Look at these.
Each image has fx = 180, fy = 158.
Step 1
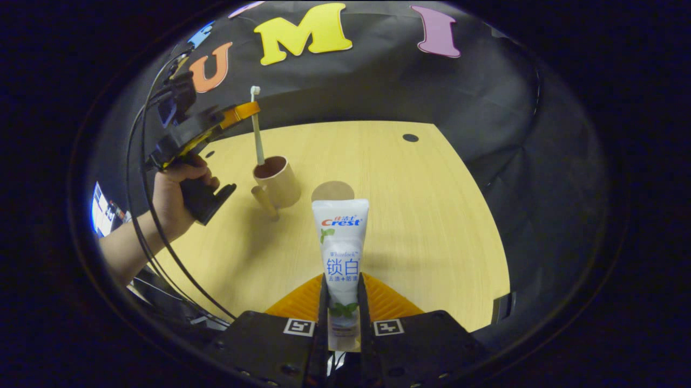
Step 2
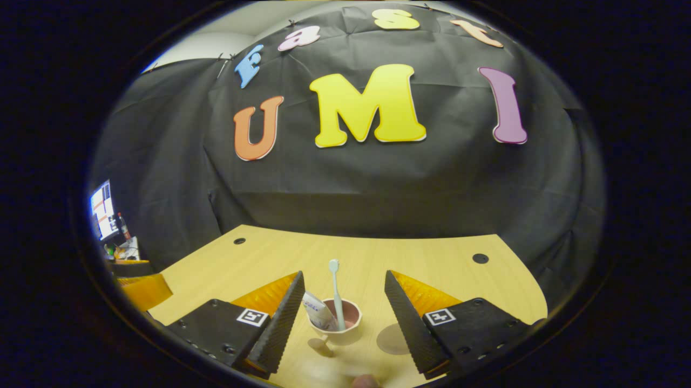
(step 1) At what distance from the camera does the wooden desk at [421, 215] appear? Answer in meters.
Around 0.32 metres.
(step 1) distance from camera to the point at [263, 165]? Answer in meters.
Around 0.33 metres.
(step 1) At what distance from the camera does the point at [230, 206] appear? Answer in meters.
Around 0.36 metres.
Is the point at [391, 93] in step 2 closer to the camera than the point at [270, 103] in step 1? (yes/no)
Yes.
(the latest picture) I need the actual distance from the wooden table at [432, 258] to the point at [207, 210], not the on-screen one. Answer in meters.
Around 1.03 metres.
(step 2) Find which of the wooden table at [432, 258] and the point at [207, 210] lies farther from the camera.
The point at [207, 210].
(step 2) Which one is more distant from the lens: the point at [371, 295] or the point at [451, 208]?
The point at [451, 208].
